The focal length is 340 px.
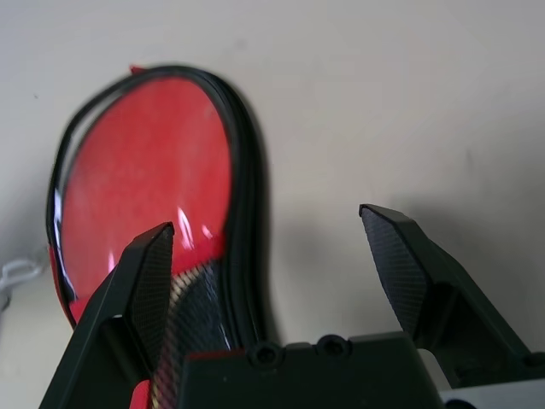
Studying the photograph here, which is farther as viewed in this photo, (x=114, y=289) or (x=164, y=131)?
(x=164, y=131)

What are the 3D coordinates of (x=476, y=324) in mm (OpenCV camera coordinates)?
(46, 27, 75)

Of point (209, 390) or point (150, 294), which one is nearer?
point (209, 390)

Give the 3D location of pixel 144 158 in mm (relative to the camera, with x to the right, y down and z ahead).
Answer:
(-91, -33, 238)

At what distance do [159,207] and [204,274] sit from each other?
2.31 inches

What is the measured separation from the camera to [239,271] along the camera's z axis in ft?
0.627

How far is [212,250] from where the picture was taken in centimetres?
19.6

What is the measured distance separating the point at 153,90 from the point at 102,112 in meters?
0.053

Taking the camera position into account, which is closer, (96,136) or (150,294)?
(150,294)

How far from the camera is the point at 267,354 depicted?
6.6cm

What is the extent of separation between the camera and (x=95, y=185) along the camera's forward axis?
0.821 feet

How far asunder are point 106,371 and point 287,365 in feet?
0.143

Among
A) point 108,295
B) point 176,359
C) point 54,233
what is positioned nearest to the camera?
point 108,295

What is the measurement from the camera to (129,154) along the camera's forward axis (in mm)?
245

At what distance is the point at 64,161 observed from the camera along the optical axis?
0.275 meters

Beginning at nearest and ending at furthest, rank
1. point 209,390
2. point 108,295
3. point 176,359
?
point 209,390 → point 108,295 → point 176,359

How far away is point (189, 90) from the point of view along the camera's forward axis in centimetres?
24.0

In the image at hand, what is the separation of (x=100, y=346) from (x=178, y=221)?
14.0 cm

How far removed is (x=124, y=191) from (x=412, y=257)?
20.5cm

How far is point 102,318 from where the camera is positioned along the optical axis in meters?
0.076

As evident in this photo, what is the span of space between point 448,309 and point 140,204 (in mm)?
198

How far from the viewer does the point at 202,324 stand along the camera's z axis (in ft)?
0.608

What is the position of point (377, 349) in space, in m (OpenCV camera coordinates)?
(0.020, 0.028, 0.065)
